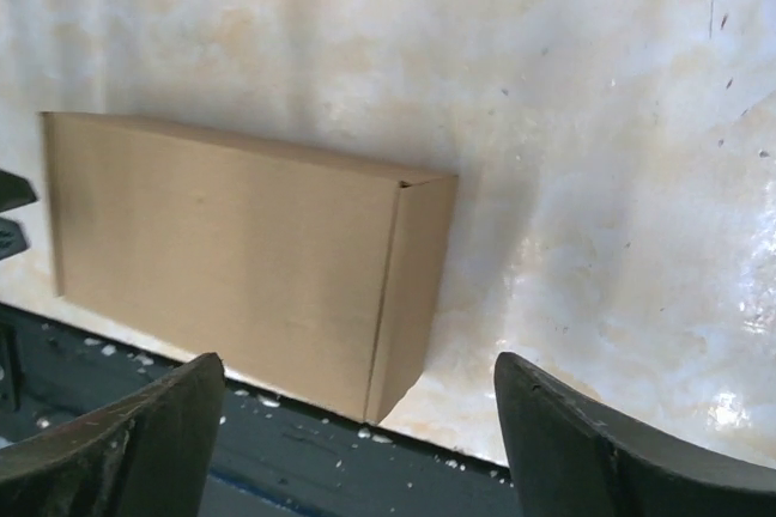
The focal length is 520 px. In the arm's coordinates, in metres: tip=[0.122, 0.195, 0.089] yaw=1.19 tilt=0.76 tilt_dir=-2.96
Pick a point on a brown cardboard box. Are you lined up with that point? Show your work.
Brown cardboard box: pixel (254, 245)
Going straight down, the gripper lands at: (451, 296)
Error right in the image ≈ -0.061 m
Error up in the image ≈ 0.024 m
Image right, in the arm's axes = (cos(yaw), sin(yaw)) = (cos(1.19), sin(1.19)) = (0.372, 0.928)
Image up, in the arm's axes = (-sin(yaw), cos(yaw)) = (-0.928, 0.372)
Move = error right · image right + error up · image up = -0.061 · (0.372, 0.928) + 0.024 · (-0.928, 0.372) = (-0.045, -0.048) m
New position = tip + move = (0.122, 0.195) + (-0.045, -0.048) = (0.077, 0.147) m
Length of the move = √((-0.045)² + (-0.048)²) = 0.066 m
Lined up (within 0.02 m)? 0.066 ≥ 0.02, so no
